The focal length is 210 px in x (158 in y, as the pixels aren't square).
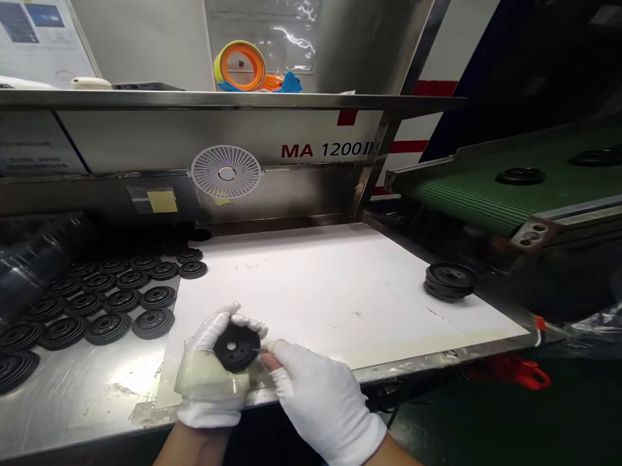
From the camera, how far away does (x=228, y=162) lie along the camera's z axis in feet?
1.35

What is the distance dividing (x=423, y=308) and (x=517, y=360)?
0.560ft

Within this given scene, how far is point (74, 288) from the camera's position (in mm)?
325

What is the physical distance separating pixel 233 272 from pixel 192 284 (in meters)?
0.09

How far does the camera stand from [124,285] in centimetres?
35.6

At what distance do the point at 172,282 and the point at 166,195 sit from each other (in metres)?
0.33

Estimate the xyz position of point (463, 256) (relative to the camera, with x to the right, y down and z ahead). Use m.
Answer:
(0.604, 0.131, 1.051)

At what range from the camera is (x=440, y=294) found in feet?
1.51

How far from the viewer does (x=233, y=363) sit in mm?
237

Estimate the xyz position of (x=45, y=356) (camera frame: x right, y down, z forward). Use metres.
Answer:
(-0.385, 0.241, 0.226)

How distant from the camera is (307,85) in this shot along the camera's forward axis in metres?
0.54

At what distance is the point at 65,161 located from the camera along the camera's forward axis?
1.347 feet

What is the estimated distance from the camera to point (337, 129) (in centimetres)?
66.4

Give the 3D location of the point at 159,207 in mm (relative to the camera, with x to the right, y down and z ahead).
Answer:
(-447, -99, 540)

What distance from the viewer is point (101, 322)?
27.1cm

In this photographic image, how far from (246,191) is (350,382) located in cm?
46.1

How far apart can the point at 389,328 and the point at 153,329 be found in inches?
15.00
